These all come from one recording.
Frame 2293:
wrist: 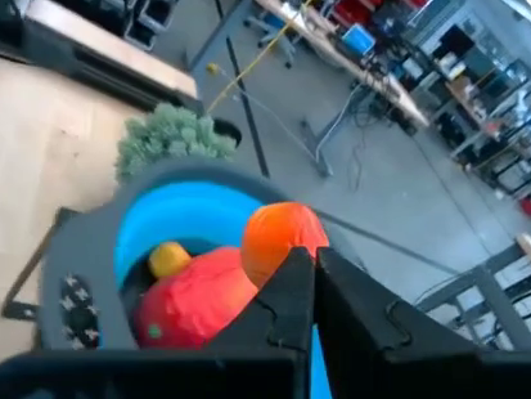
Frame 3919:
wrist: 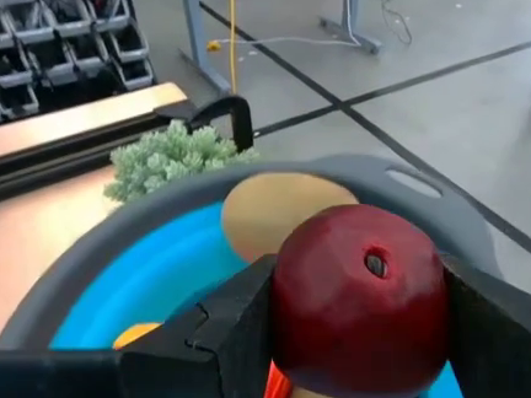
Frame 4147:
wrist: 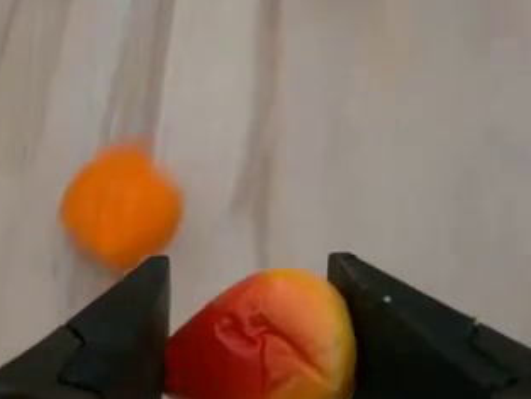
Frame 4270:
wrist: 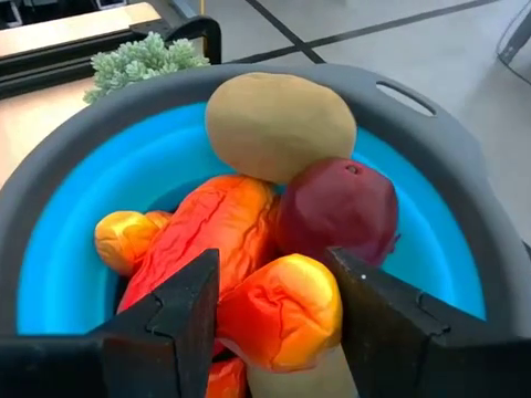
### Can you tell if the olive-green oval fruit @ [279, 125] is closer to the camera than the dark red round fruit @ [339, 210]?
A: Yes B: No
B

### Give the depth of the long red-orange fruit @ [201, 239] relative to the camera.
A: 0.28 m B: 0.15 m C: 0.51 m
B

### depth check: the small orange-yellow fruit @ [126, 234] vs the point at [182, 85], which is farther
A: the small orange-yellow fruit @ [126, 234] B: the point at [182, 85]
B

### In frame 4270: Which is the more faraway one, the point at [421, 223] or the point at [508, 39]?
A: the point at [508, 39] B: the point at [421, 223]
A

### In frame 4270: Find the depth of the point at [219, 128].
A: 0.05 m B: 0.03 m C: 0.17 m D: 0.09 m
C

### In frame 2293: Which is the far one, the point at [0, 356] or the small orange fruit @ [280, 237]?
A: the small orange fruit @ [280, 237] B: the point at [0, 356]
B

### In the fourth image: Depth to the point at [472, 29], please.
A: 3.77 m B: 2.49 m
B

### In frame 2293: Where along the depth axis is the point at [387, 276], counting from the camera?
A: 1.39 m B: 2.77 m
B

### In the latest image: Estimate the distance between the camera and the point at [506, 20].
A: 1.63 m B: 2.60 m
B

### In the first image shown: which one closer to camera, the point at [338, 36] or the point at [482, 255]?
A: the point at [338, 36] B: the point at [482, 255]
A

